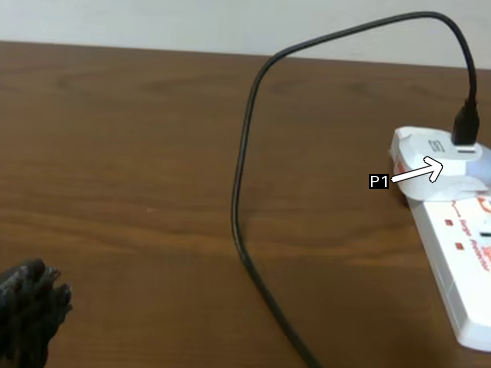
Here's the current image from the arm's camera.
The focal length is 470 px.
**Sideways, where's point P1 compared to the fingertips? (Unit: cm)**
Right: 10.9cm

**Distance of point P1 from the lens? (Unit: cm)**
Approx. 33.4cm

